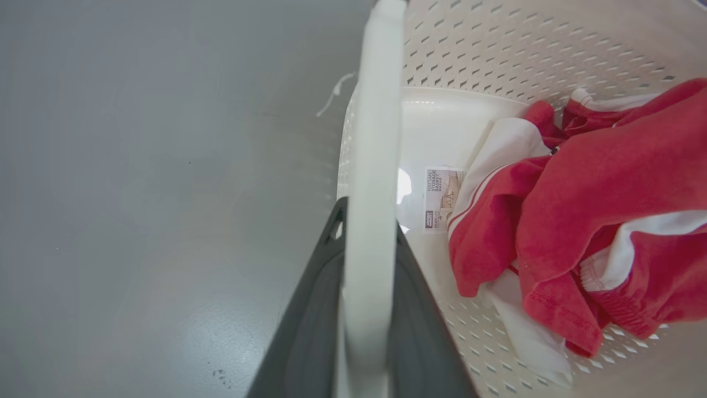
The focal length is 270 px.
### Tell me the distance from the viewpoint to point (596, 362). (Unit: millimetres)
160 millimetres

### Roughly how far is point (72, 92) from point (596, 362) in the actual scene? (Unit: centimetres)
37.0 centimetres

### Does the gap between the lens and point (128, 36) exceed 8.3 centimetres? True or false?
true

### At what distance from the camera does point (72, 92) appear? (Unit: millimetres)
160 millimetres

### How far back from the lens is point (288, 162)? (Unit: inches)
8.0 inches

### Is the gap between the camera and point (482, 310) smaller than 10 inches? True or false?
true

